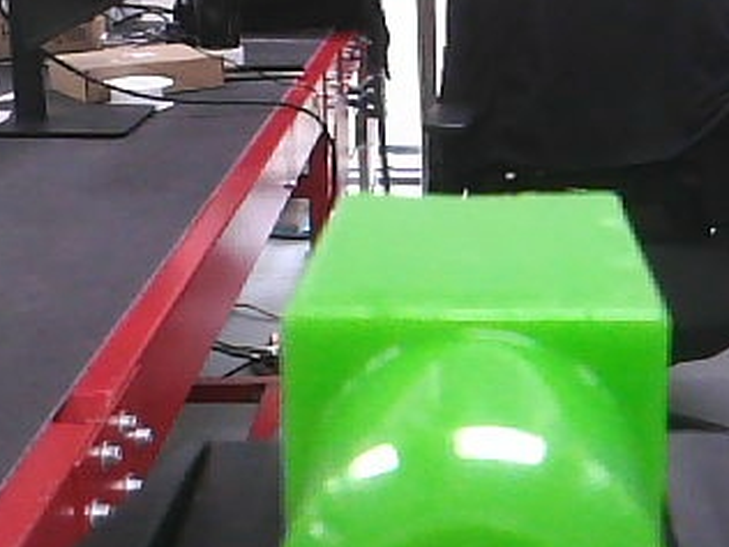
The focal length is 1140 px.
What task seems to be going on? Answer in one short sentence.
The gripper seems to be holding or moving a green object beside a table.
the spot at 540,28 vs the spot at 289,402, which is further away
The spot at 540,28 is the more distant one.
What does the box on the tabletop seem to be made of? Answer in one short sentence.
It seems to be made of cardboard.
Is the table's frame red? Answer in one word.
Yes
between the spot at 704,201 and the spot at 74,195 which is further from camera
It's the spot at 704,201.
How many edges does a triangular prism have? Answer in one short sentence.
A triangular prism has nine edges.
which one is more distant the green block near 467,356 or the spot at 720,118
I think the spot at 720,118.
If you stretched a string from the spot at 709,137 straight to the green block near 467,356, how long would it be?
roughly 2.20 metres
